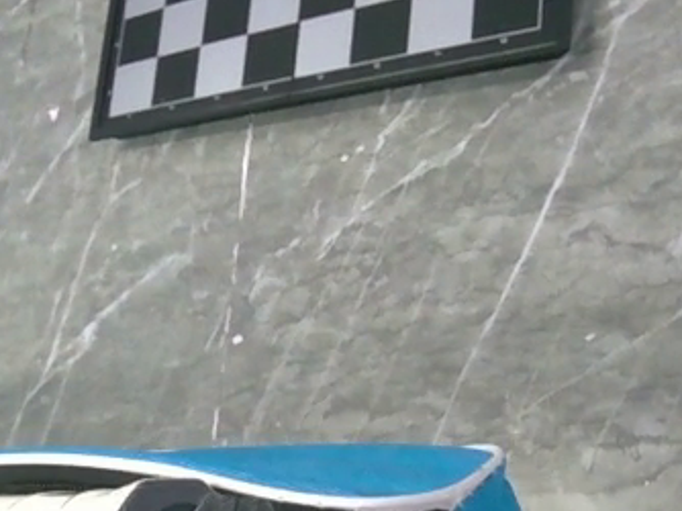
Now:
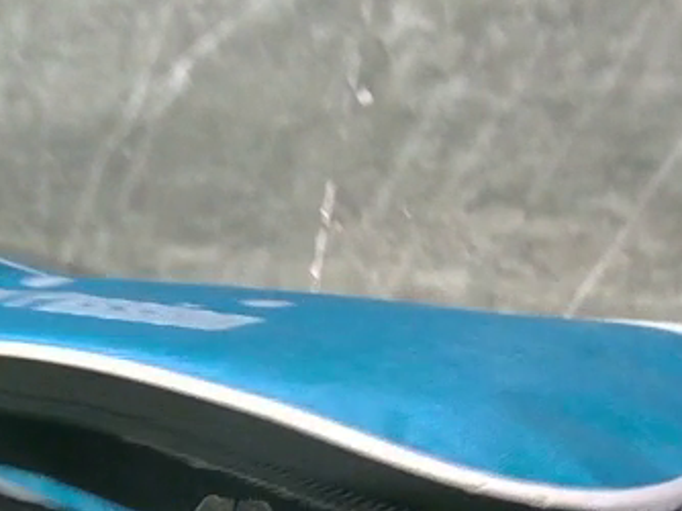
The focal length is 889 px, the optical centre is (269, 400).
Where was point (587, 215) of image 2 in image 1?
[414, 411]
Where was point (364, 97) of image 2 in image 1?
[237, 339]
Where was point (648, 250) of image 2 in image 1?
[463, 431]
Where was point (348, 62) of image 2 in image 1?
[222, 314]
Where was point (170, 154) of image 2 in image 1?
[81, 398]
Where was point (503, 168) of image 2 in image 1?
[348, 382]
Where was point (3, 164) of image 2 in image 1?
out of view
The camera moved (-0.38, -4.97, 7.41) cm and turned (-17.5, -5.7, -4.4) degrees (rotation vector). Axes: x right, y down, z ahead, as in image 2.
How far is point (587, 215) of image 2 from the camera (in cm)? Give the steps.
In image 1: (414, 411)
Lens distortion: small
Corrected for the turn = (414, 411) rotated by (17.5, 5.7, 4.4) degrees = (525, 145)
Shift in y = 145 - 215 = -70 px
Pixels from centre = 145 - 400 = -255 px
Depth = (focal length × move down - pixels from centre × move ahead) / shift = (889 × (-4.97) - (-255) × 7.41) / (-70) = (-4418.33 - (-1889.55)) / (-70) = -2528.78 / (-70) = 36.1 cm
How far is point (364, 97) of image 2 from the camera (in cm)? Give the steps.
In image 1: (237, 339)
Lens distortion: small
Corrected for the turn = (237, 339) rotated by (17.5, 5.7, 4.4) degrees = (343, 52)
Shift in y = 52 - 97 = -45 px
Pixels from centre = 52 - 400 = -348 px
Depth = (focal length × move down - pixels from centre × move ahead) / shift = (889 × (-4.97) - (-348) × 7.41) / (-45) = (-4418.33 - (-2578.68)) / (-45) = -1839.65 / (-45) = 40.9 cm
